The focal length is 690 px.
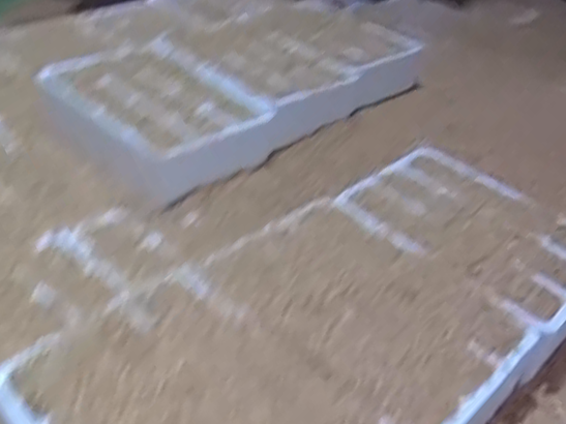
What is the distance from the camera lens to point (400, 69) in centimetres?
111.0

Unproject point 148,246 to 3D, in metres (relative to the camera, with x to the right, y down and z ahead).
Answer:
(-0.141, 0.036, 0.724)

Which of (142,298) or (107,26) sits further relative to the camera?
(107,26)

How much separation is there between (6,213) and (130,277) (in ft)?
0.538

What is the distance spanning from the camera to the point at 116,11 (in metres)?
1.306

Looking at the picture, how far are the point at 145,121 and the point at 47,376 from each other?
0.408 m

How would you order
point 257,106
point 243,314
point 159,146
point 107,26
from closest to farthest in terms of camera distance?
point 243,314 < point 159,146 < point 257,106 < point 107,26

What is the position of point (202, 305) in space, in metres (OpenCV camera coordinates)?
(-0.065, 0.075, 0.558)

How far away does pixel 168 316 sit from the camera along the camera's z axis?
53.8 cm

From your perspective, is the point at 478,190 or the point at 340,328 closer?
the point at 340,328

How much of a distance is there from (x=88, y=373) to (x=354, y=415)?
0.187m

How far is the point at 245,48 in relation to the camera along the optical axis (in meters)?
1.029

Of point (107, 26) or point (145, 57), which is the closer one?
point (145, 57)

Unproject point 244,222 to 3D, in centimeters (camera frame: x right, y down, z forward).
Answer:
(-4.5, 1.3, 80.3)

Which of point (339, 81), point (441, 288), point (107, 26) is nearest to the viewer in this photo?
point (441, 288)

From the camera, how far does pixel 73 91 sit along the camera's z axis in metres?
0.836

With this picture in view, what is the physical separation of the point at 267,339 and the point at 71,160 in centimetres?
43.6

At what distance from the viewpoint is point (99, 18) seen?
1284mm

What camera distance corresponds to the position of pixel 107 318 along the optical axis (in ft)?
1.724

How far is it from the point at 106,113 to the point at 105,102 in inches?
1.79

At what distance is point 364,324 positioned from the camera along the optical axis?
0.562m

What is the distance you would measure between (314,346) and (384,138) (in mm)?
544

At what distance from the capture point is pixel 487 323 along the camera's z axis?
23.50 inches
